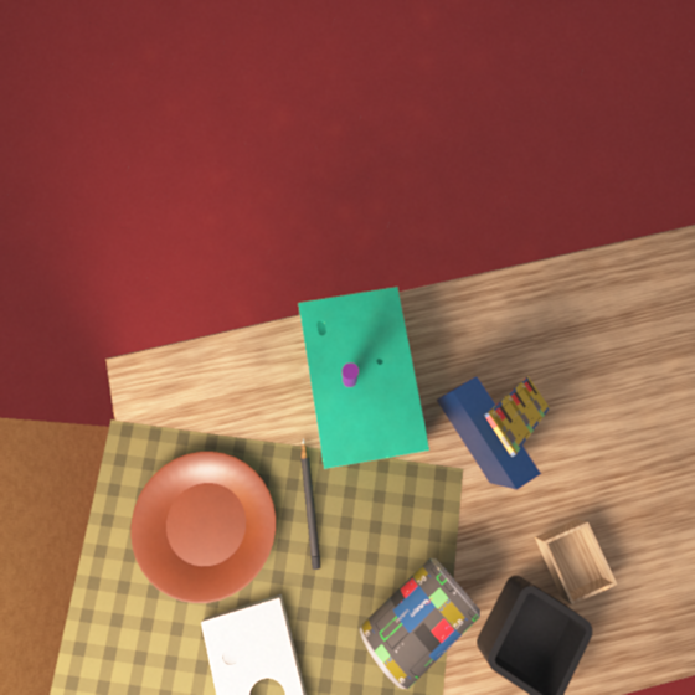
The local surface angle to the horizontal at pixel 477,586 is 0°.
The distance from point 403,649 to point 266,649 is 157 mm.
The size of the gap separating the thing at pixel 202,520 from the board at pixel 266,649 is 16 mm.
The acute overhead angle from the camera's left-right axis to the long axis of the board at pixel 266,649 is 74°.
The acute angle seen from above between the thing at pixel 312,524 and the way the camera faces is 7°.
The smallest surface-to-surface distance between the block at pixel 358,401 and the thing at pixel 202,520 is 71 mm.
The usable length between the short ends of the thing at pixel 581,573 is 64 mm.
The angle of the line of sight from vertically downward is 11°.
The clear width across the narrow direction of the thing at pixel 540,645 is 69 mm.
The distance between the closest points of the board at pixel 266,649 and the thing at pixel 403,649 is 79 mm.
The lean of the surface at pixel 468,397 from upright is 90°.
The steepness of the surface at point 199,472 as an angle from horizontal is 21°.
